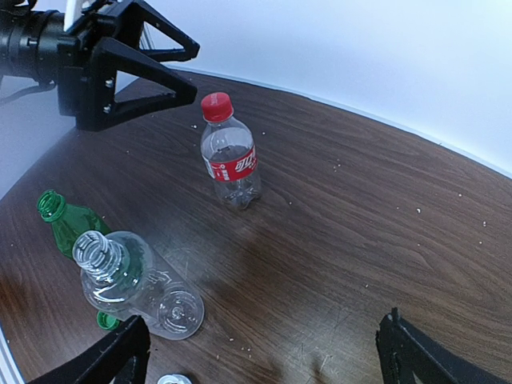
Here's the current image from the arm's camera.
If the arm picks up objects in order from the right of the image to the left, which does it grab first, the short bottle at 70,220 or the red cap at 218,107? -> the red cap
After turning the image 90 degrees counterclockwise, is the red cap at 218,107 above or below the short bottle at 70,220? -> above
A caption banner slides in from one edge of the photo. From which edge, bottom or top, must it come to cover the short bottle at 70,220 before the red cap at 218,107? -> bottom
